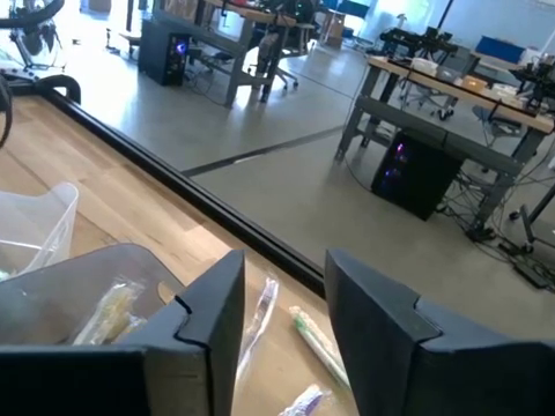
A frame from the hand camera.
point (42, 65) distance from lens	9.1 ft.
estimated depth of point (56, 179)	1.6 ft.
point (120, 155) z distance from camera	1.9 ft.
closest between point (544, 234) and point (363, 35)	Point (544, 234).
